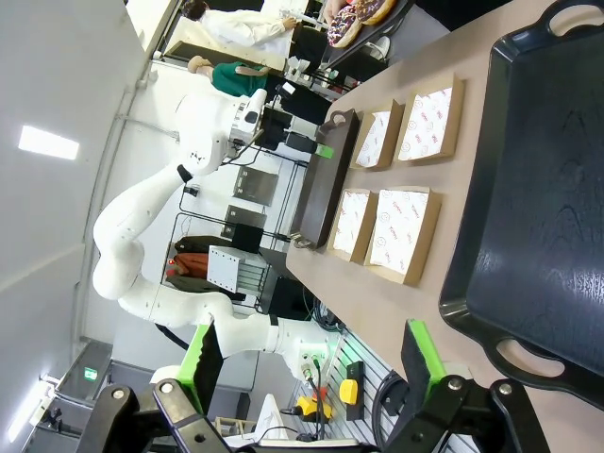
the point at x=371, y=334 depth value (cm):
56
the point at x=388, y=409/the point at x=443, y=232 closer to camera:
point at x=443, y=232
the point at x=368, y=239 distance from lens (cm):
66
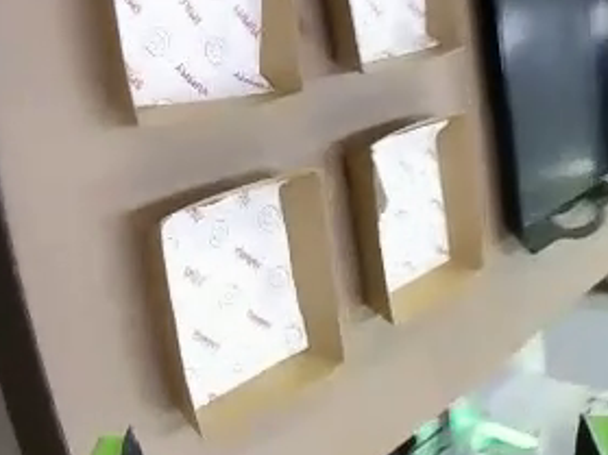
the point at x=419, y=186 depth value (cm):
64
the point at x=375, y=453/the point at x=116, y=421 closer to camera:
point at x=116, y=421
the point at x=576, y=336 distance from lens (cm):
226
